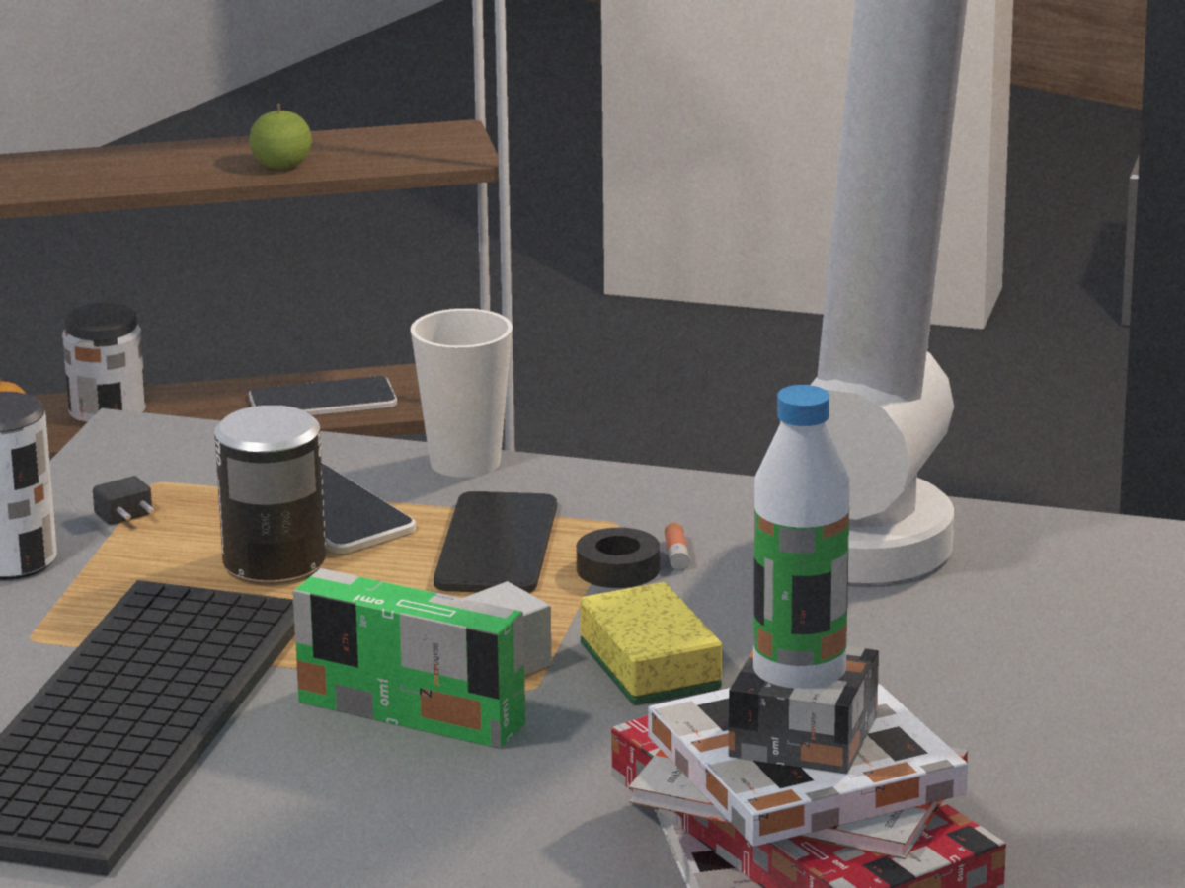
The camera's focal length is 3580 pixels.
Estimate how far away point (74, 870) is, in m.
2.187
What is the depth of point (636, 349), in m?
4.973
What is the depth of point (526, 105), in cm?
592.4
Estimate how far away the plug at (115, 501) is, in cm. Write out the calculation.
Real span ≈ 4.3 cm
Endpoints: (94, 507), (150, 492)
Apparent span = √((150 - 94)² + (507 - 492)²) = 58 px
Distance = focal length × real span / apparent span = 3580 × 4.3 / 58 = 265.4 cm
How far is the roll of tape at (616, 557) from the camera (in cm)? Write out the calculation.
Real span ≈ 5.9 cm
Endpoints: (576, 557), (659, 557)
Apparent span = 659 - 576 = 83 px
Distance = focal length × real span / apparent span = 3580 × 5.9 / 83 = 254.5 cm
